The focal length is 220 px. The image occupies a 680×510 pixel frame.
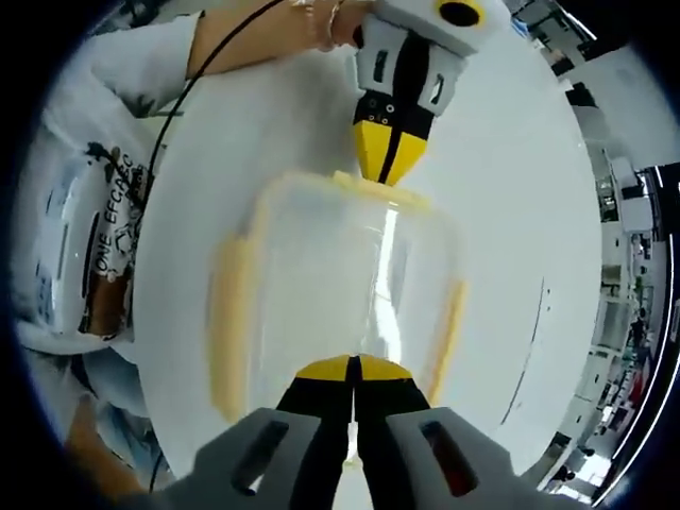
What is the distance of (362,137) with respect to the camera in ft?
0.411

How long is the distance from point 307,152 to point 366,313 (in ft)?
0.543

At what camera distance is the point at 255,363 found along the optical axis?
0.590ft

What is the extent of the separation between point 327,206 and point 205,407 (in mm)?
250

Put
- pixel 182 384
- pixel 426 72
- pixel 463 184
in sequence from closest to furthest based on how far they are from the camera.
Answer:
1. pixel 426 72
2. pixel 182 384
3. pixel 463 184

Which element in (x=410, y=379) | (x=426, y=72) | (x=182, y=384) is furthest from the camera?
(x=182, y=384)

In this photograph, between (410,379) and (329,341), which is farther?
(329,341)

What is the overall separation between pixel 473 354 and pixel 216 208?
1.105 feet

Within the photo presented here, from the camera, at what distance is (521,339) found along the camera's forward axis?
0.892 ft

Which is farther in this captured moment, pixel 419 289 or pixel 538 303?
pixel 538 303

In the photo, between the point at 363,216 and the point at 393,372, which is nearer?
the point at 393,372

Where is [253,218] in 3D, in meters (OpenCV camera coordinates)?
(-0.087, -0.036, 0.185)

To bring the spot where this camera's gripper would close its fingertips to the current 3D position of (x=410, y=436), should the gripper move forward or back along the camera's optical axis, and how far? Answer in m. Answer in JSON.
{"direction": "back", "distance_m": 0.080}

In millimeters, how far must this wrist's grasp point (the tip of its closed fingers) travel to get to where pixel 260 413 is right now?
82

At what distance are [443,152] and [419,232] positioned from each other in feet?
0.370

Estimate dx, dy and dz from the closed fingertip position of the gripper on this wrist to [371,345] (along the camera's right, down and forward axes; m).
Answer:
(0.008, 0.031, 0.081)

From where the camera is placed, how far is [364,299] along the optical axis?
20.8 cm

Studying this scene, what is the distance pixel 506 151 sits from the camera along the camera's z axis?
0.906 feet

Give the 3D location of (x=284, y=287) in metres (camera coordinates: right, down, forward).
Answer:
(-0.059, 0.026, 0.190)

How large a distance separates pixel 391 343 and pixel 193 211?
0.233 metres

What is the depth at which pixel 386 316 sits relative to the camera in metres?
0.213

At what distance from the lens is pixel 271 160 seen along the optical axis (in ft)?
0.620

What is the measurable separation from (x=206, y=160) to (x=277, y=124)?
0.081m

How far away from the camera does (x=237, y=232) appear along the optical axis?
0.593 feet

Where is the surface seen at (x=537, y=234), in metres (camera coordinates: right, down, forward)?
(0.321, -0.041, 0.289)

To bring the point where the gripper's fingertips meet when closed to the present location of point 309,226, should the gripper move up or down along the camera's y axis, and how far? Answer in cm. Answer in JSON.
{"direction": "up", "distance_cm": 8.3}

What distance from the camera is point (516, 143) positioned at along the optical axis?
11.37 inches
